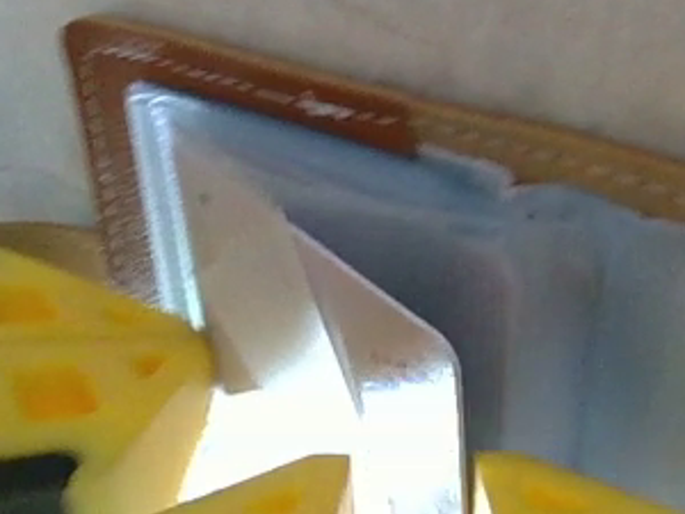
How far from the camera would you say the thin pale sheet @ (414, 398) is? It's about 10.2 cm away.
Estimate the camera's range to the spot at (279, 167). Roughly 11.1 cm.
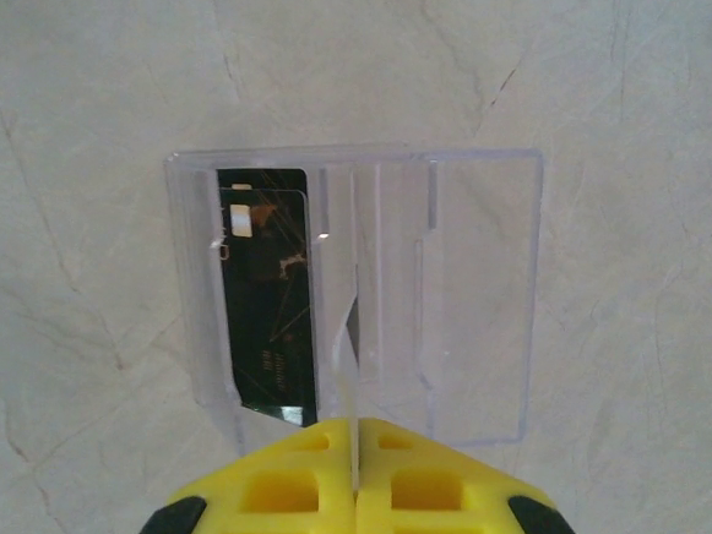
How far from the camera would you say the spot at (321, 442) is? It's about 8.1 cm away.
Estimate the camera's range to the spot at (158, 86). Roughly 17.3 cm.
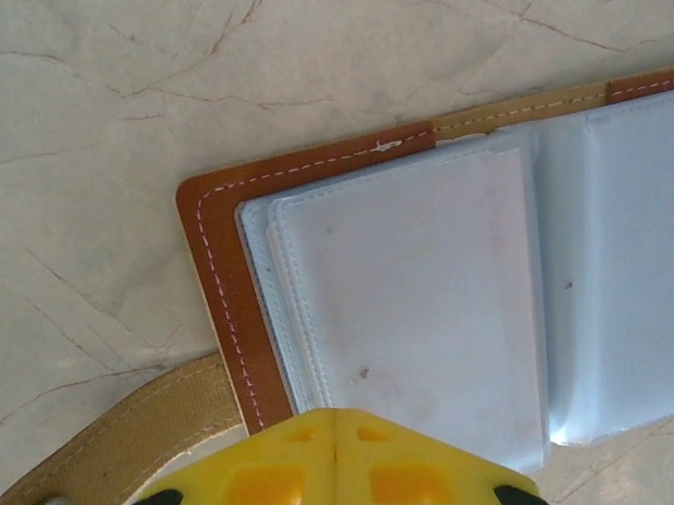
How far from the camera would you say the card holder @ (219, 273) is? It's about 10.5 cm away.
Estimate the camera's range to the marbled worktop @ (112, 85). Roughly 9.3 cm.
